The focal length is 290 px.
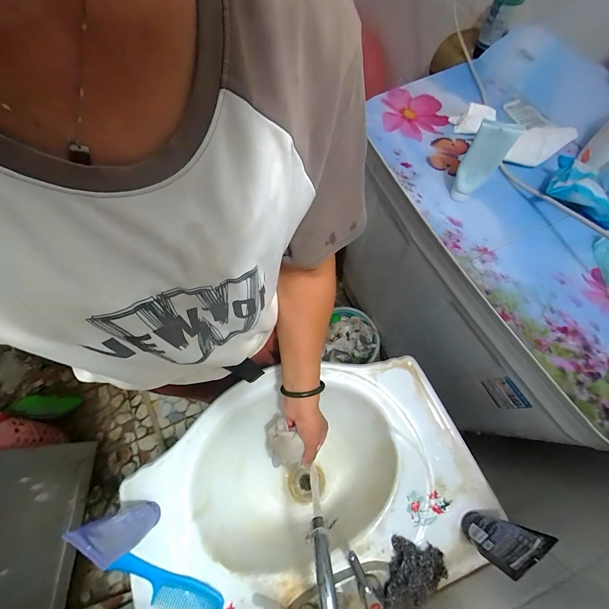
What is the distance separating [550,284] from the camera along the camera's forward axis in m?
0.50

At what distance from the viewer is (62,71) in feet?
0.46

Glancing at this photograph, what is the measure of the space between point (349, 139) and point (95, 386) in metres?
1.75

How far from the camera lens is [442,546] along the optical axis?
47.6cm

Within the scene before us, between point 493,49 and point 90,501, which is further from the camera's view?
point 90,501

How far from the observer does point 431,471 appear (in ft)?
1.71

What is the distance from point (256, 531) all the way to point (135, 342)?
1.805 feet

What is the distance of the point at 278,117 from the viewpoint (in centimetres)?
18.9

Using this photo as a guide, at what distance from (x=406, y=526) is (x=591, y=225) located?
0.58m

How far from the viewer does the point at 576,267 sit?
522 millimetres

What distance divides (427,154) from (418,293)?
31.6 cm

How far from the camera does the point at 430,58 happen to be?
1082 mm

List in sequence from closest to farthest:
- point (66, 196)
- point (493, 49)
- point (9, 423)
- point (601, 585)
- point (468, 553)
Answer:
point (66, 196) → point (601, 585) → point (468, 553) → point (493, 49) → point (9, 423)

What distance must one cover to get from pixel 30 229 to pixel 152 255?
0.06 m

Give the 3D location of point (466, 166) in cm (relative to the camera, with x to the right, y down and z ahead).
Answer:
(29.1, -24.7, 52.3)

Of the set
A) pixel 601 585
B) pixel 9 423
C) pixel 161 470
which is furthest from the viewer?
pixel 9 423

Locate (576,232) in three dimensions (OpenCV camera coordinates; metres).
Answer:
(0.477, -0.126, 0.510)

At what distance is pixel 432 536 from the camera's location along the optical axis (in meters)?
0.48

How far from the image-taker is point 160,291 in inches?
8.47

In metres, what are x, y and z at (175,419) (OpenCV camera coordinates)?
(-0.595, 0.531, 1.345)

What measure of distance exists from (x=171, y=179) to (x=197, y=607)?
24.90 inches

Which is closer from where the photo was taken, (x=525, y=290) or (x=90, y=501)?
(x=525, y=290)

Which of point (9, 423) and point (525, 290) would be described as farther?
point (9, 423)
